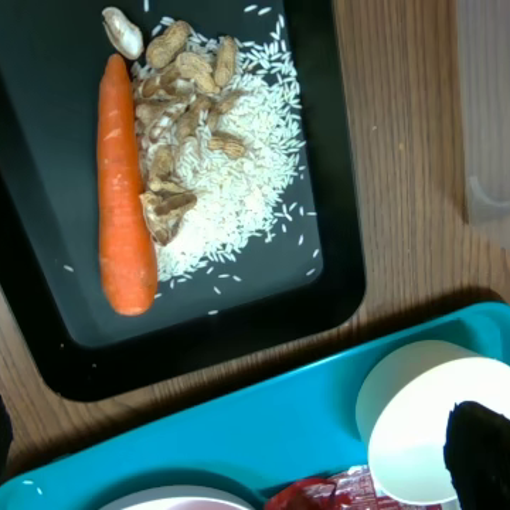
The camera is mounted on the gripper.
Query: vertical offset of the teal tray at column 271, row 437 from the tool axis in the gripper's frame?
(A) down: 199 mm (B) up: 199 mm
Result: (A) down: 199 mm
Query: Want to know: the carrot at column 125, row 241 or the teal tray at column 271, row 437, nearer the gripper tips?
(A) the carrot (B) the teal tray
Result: (A) the carrot
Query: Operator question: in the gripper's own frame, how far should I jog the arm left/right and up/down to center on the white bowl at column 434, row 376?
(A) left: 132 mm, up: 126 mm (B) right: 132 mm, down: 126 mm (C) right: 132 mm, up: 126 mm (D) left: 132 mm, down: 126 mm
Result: (B) right: 132 mm, down: 126 mm
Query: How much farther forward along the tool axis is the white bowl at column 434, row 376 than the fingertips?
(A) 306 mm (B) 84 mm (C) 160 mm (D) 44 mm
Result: (C) 160 mm
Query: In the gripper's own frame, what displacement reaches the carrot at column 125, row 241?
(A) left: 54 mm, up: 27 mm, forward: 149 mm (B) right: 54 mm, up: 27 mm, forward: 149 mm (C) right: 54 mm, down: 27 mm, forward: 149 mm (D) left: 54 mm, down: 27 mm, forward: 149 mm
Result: (D) left: 54 mm, down: 27 mm, forward: 149 mm
